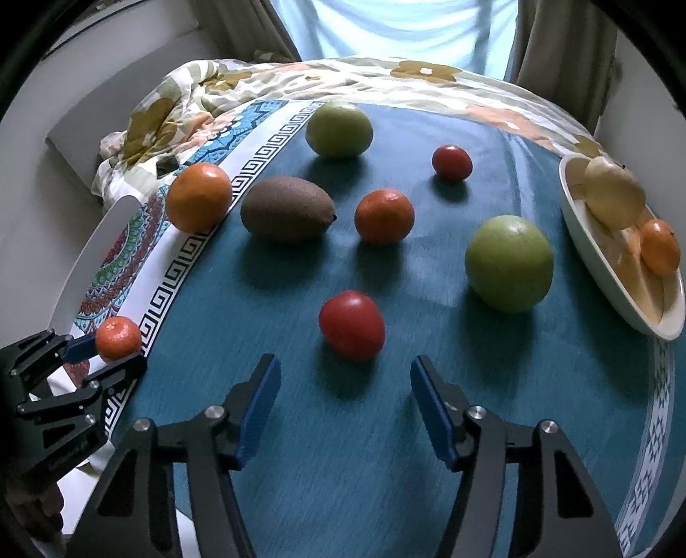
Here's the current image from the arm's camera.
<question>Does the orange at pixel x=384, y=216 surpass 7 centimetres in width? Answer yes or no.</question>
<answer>no</answer>
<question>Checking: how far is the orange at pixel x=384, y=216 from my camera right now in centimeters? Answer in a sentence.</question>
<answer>Seen from the camera, the orange at pixel x=384, y=216 lies at a depth of 14.2 centimetres.</answer>
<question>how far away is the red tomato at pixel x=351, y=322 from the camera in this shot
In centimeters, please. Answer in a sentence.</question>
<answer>As far as I can tell, the red tomato at pixel x=351, y=322 is 11.9 centimetres from the camera.</answer>
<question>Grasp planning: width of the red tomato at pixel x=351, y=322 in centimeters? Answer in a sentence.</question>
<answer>The real width of the red tomato at pixel x=351, y=322 is roughly 2.8 centimetres.</answer>
